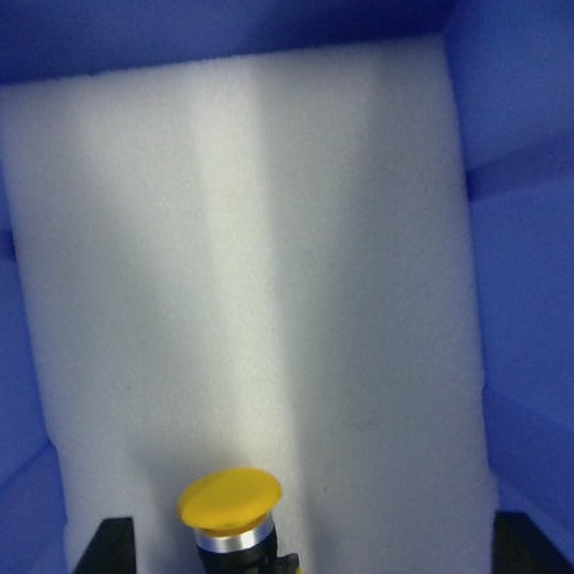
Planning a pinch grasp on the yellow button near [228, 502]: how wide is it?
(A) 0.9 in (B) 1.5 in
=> B
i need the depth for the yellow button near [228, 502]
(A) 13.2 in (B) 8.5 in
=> B
